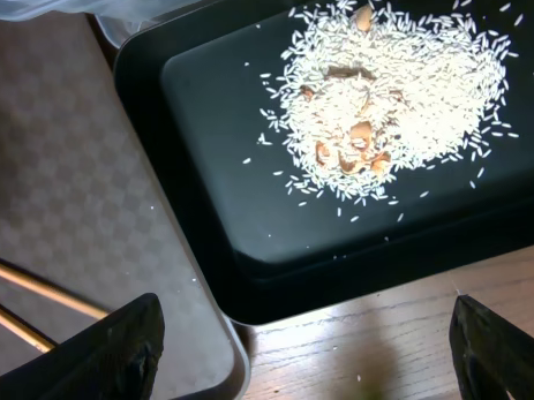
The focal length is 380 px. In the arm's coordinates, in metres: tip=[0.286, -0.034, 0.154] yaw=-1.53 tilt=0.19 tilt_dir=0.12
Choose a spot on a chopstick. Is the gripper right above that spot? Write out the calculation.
Chopstick: pixel (40, 289)
Going straight down, the gripper lands at: (307, 184)
Offset right in the image ≈ -0.205 m
Offset up in the image ≈ -0.088 m
Image right, in the arm's axes = (cos(yaw), sin(yaw)) = (cos(-1.53), sin(-1.53)) = (0.041, -0.999)
Image up, in the arm's axes = (-sin(yaw), cos(yaw)) = (0.999, 0.041)
Move = offset right · image right + offset up · image up = -0.205 · (0.041, -0.999) + (-0.088) · (0.999, 0.041) = (-0.096, 0.201) m
New position = tip + move = (0.286, -0.034) + (-0.096, 0.201) = (0.190, 0.167) m
Length of the move = √((-0.096)² + 0.201²) = 0.223 m
Lined up (within 0.02 m)? 0.223 ≥ 0.02, so no
